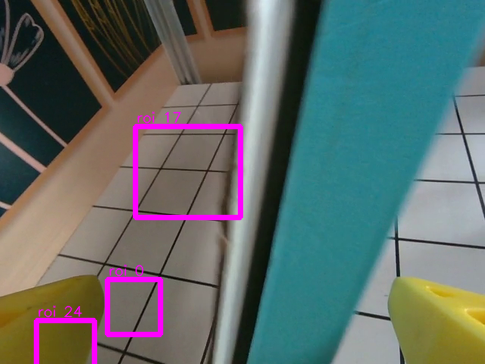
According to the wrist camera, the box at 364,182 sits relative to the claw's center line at 0.046 meters up.
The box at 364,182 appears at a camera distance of 0.060 meters.
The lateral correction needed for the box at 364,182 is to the right.
